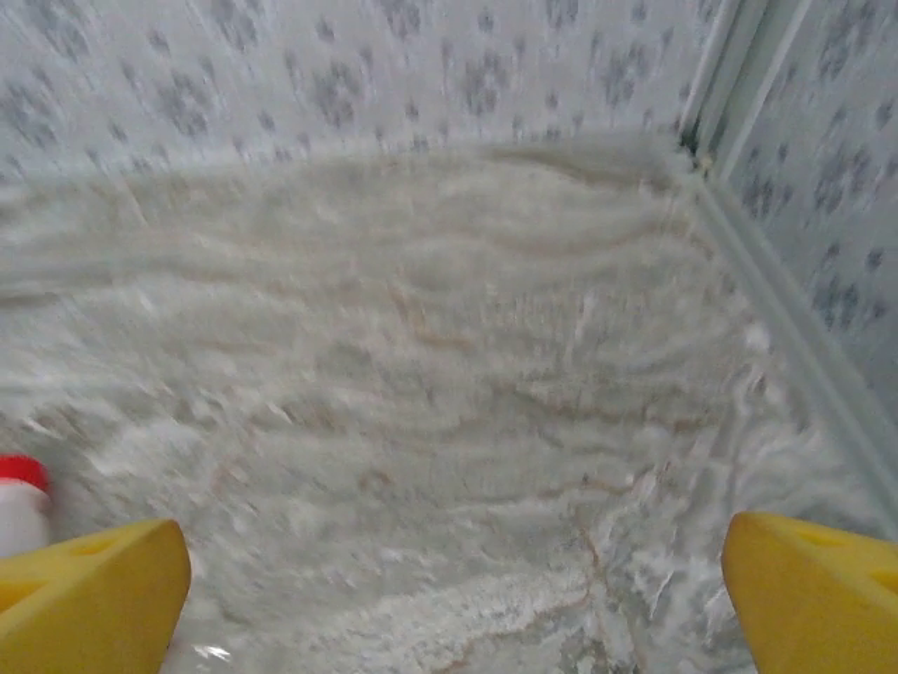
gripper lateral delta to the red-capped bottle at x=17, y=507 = 18.9 cm left
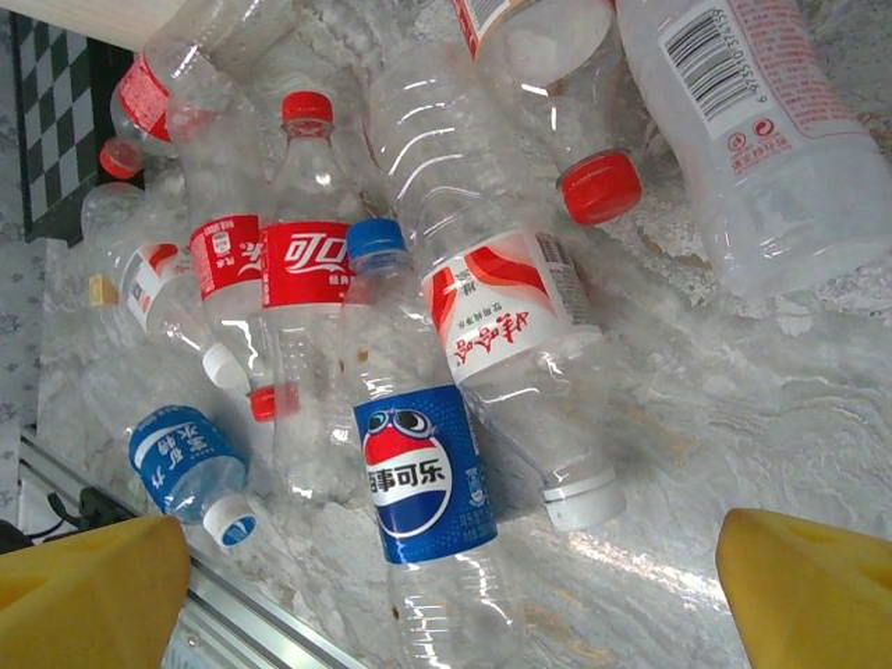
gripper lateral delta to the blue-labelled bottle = 1.2 cm left
